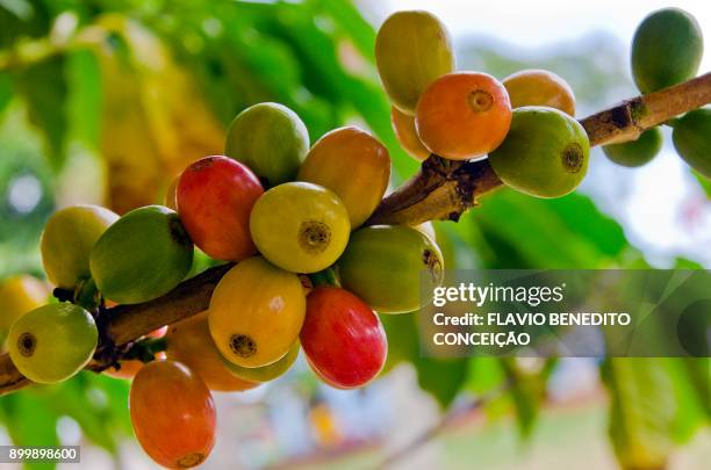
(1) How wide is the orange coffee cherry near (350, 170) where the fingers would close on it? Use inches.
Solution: 0.5 inches
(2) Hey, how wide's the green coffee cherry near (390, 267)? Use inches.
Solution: 0.5 inches
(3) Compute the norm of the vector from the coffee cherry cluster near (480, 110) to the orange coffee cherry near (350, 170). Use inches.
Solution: 0.8 inches
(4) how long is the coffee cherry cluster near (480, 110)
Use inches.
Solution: 1.4 inches
